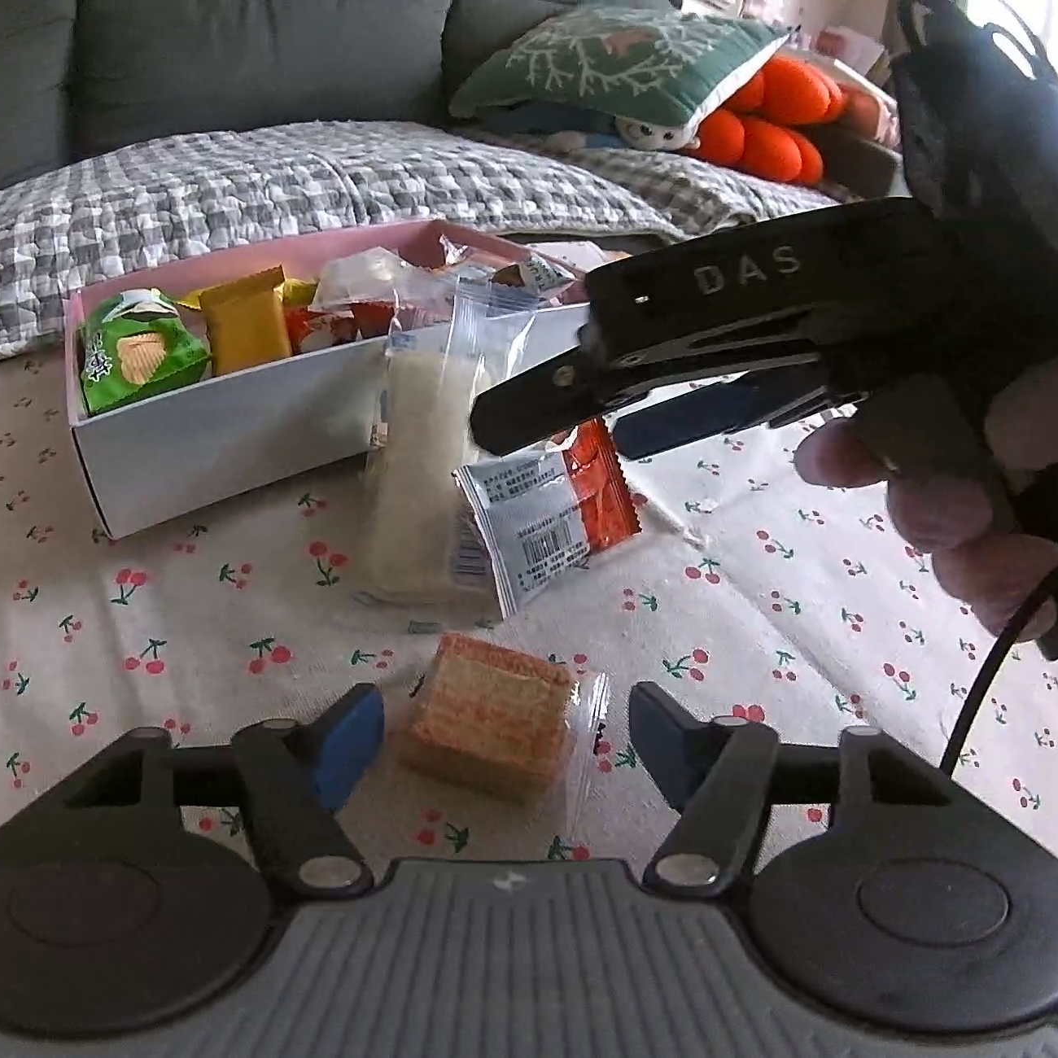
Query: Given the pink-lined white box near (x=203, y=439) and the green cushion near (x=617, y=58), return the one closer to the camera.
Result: the pink-lined white box
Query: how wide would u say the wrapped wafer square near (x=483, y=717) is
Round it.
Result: 4 centimetres
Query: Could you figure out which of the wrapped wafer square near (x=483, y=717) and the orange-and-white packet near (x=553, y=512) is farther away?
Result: the orange-and-white packet
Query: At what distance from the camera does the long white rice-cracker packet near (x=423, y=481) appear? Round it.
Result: 19 centimetres
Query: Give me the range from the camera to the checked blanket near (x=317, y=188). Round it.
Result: 37 centimetres
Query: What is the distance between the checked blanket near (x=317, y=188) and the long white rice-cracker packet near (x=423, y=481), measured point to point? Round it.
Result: 32 centimetres
